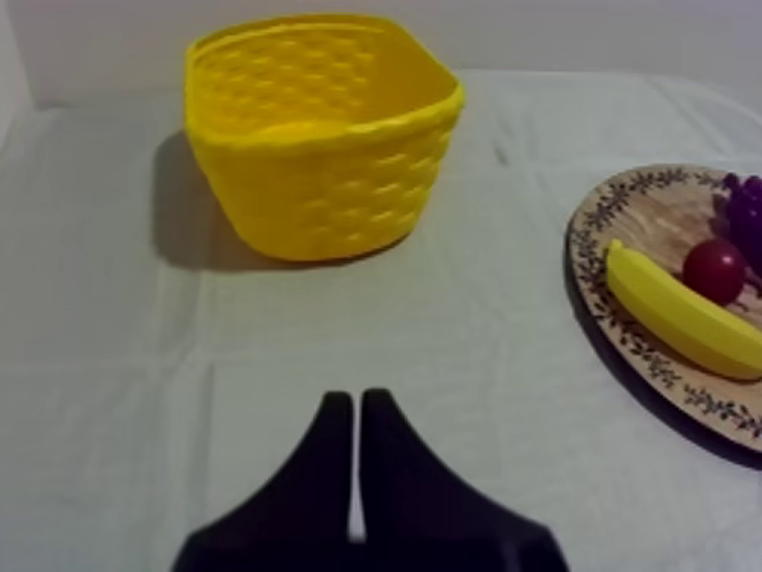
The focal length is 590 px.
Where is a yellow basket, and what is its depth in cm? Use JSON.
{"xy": [324, 99], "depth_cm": 55.3}
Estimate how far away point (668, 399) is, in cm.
31.1
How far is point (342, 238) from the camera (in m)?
0.41
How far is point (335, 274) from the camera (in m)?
0.42
